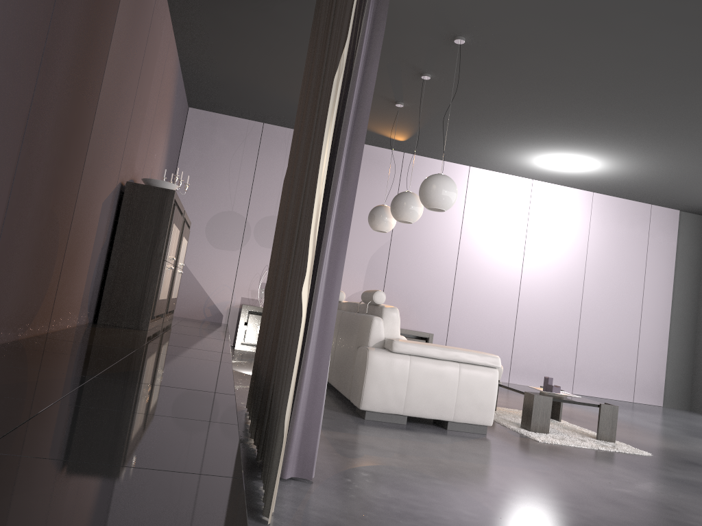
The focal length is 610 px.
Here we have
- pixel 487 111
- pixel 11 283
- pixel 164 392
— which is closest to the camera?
pixel 164 392

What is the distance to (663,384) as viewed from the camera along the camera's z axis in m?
9.07

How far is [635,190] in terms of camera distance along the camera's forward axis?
8654mm

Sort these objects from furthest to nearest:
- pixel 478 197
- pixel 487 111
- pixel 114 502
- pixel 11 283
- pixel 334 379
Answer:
pixel 478 197 → pixel 487 111 → pixel 334 379 → pixel 11 283 → pixel 114 502

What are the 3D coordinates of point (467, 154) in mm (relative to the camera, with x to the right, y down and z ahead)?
(1570, -1063, 8206)

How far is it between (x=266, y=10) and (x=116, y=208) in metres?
2.01

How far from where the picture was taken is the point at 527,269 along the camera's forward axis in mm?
8800

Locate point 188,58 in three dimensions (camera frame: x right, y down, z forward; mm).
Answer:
(-1698, -1821, 6333)

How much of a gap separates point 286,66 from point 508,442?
4.10 metres

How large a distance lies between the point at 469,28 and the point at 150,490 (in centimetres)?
443

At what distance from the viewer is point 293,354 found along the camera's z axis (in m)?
1.94

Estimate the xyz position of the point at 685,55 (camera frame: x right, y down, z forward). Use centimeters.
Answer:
(257, -137, 466)

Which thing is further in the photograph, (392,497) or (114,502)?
(392,497)

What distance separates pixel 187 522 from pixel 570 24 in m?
4.46

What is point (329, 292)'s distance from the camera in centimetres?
239

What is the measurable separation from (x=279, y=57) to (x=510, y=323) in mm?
5045

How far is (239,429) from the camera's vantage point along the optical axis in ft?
10.1

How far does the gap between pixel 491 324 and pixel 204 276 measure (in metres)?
4.02

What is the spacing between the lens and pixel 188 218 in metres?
6.29

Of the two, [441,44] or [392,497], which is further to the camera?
[441,44]

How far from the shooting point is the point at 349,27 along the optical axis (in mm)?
2027

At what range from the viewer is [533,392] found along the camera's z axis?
4.78m

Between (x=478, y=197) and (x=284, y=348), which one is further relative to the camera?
(x=478, y=197)
